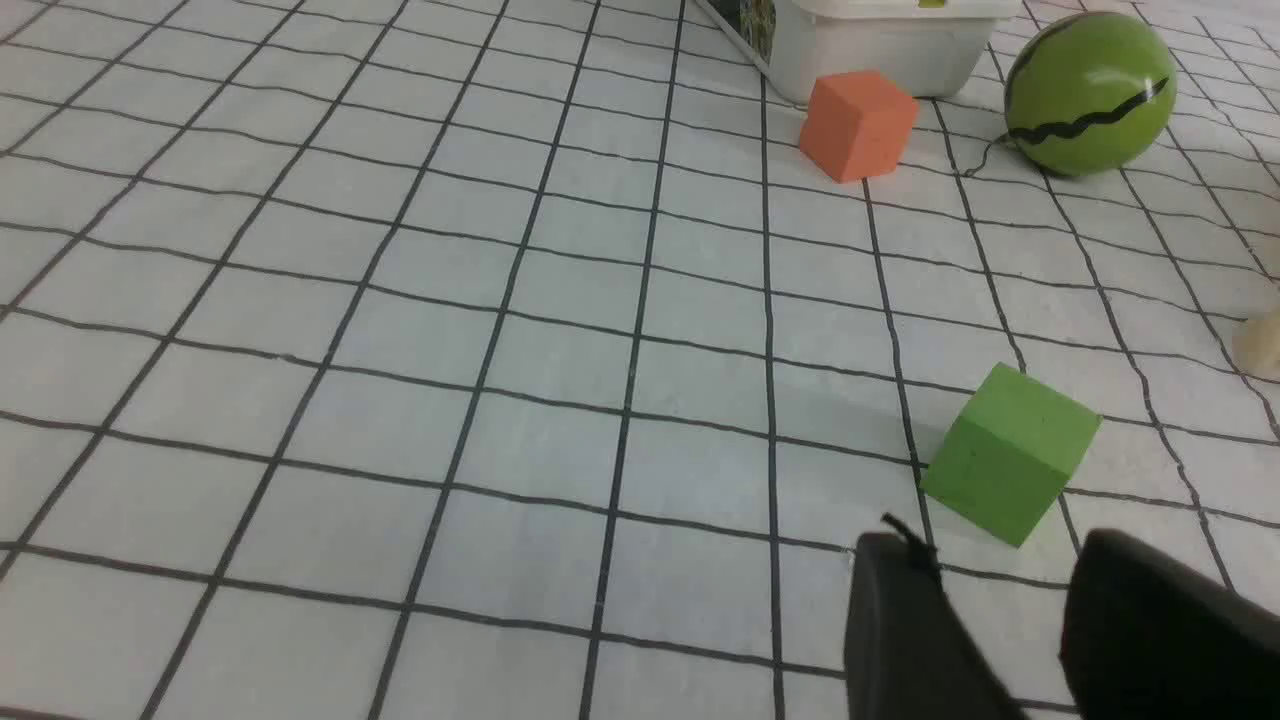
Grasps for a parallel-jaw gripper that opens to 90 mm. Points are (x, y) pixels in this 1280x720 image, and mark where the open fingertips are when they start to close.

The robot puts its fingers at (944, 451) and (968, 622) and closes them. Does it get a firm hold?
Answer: No

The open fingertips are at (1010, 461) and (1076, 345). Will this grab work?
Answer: No

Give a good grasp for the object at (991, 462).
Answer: [[914, 422], [1083, 522]]

